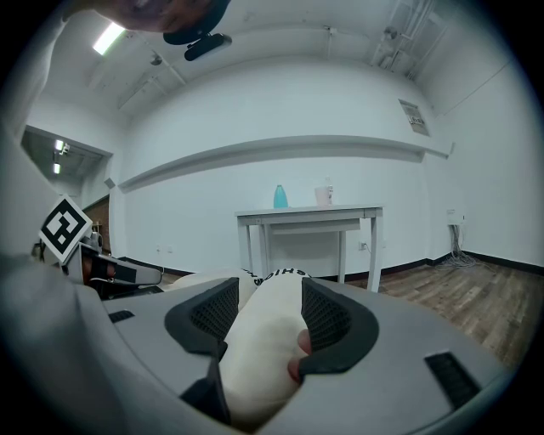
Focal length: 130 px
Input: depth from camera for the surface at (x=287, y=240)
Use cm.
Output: About 119.3 cm from the camera.
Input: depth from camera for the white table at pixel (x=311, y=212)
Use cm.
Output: About 61.4 cm from the camera.
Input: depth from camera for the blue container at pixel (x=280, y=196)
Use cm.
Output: About 68.7 cm from the camera.
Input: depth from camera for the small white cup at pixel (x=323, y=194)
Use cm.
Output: About 63.5 cm from the camera.
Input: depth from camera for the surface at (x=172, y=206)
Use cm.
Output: About 147.0 cm from the camera.
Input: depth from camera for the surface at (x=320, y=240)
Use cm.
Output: About 114.3 cm from the camera.
